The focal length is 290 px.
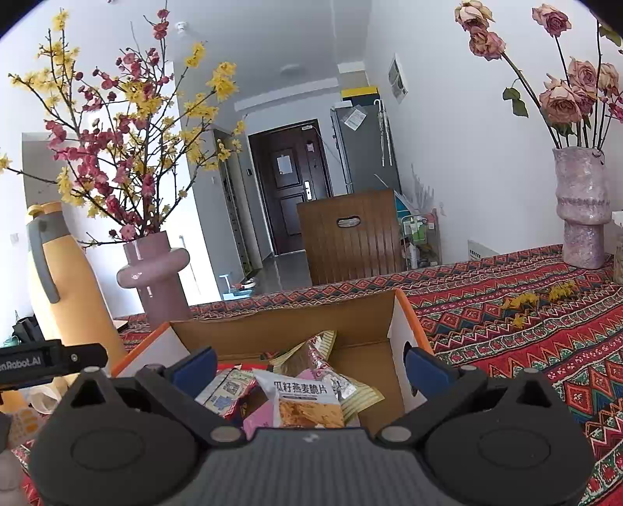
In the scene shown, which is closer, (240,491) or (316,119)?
(240,491)

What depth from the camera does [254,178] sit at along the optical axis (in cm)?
426.6

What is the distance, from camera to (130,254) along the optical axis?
0.448 m

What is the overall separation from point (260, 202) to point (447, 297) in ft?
14.370

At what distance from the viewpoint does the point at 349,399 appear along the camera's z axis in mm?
207

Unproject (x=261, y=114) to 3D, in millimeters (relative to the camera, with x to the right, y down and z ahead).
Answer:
(-801, -2611, 3951)

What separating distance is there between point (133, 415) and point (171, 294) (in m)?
0.471

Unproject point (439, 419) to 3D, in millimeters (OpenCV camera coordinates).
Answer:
(31, 34, 60)

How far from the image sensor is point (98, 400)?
0.219 feet

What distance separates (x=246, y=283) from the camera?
3.269 meters

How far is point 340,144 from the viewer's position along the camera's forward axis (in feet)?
9.013

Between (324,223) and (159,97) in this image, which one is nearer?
(159,97)

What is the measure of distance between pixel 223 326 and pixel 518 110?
638 millimetres

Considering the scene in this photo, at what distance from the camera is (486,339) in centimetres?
30.2

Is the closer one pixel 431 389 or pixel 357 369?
pixel 431 389

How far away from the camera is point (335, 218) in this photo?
112.5 centimetres

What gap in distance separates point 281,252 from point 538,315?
460.4 centimetres

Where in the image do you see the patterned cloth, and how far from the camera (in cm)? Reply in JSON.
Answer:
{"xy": [545, 335], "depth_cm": 26.6}
